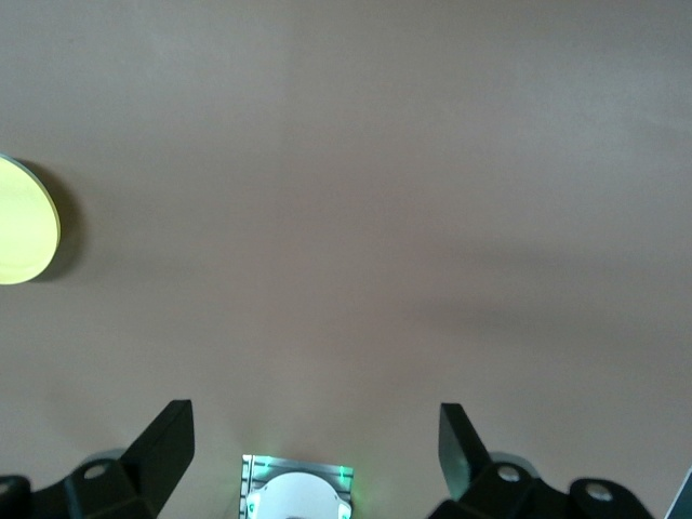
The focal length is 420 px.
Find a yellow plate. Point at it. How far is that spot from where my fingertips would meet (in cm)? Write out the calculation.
Where the fingertips would meet: at (321, 413), depth ≈ 16.4 cm
Yellow plate: at (20, 233), depth ≈ 60.3 cm
Ahead = object depth - fingertip depth = 60.3 - 16.4 = 43.9 cm
Right of the fingertips ≈ -46.7 cm
Down from the fingertips ≈ -10.1 cm
Straight-line distance = √(ahead² + right² + down²) = √(43.9² + (-46.7)² + (-10.1)²) = 64.9 cm
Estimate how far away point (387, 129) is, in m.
0.559
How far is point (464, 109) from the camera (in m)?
0.552
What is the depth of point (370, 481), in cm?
73.8
